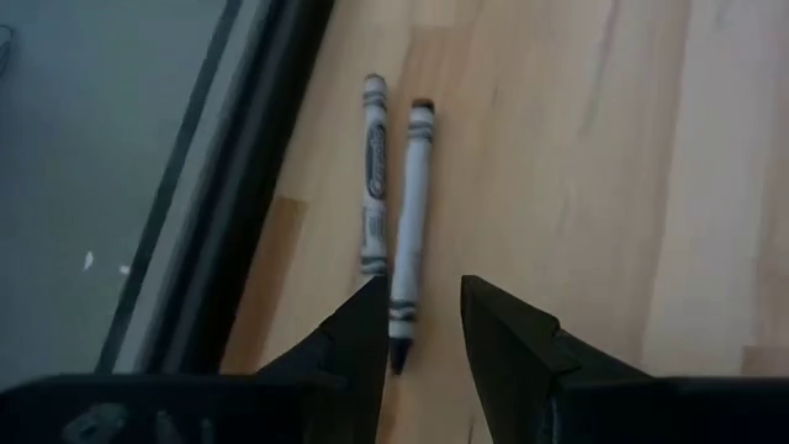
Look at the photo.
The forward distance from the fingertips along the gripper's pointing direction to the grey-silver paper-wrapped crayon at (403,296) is 0.012 m.
